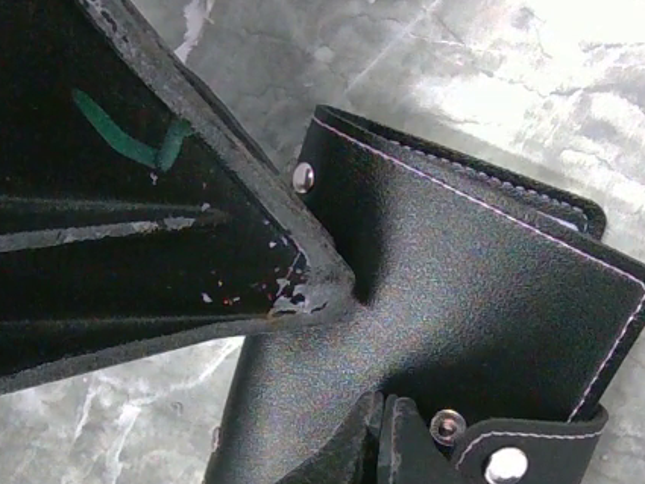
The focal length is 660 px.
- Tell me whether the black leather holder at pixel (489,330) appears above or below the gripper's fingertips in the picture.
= above
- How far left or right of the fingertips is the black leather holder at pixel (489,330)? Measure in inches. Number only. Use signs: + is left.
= -0.9
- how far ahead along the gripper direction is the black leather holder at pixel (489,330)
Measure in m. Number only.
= 0.009
